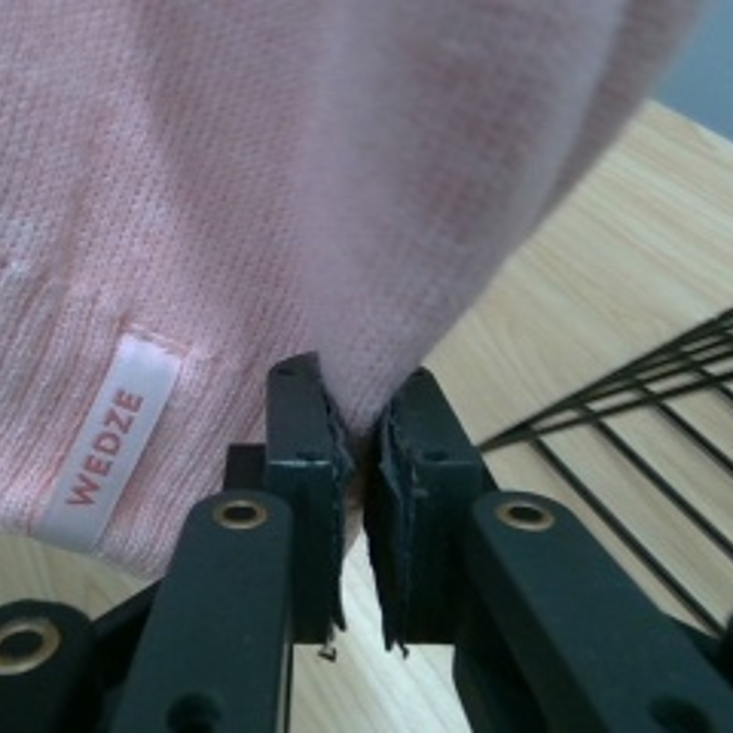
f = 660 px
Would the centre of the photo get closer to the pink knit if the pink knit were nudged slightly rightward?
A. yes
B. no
A
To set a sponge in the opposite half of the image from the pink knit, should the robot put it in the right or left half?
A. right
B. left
A
